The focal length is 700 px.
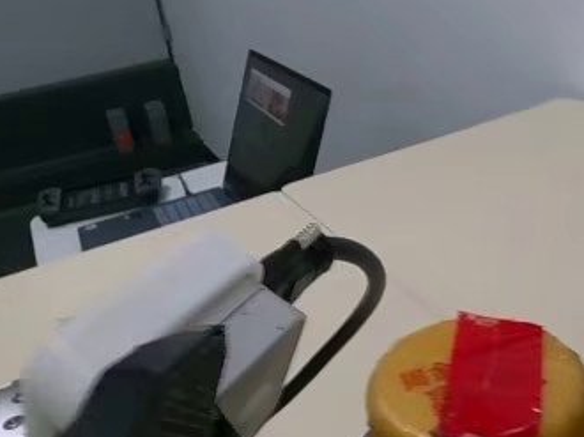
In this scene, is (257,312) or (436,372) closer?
(436,372)

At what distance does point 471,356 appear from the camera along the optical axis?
0.084 metres

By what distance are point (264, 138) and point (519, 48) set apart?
378 mm

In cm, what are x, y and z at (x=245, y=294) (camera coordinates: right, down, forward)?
(-0.8, 1.5, 13.0)

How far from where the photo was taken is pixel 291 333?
5.15 inches

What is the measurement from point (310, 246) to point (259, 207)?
580 mm

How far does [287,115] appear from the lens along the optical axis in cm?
97.9

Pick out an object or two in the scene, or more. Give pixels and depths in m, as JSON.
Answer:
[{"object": "rounded yellow cap", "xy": [480, 416], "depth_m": 0.074}]

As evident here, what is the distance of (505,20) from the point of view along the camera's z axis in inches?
36.29

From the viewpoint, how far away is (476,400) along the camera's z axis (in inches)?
3.00

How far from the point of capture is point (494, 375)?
0.080 meters

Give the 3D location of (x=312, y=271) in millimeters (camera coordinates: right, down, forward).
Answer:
(5, 13, 159)

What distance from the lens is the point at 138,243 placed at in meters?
0.713

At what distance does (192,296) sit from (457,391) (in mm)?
59

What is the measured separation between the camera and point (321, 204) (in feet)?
2.325

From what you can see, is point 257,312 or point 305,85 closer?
point 257,312

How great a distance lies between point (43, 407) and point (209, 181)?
1.157m
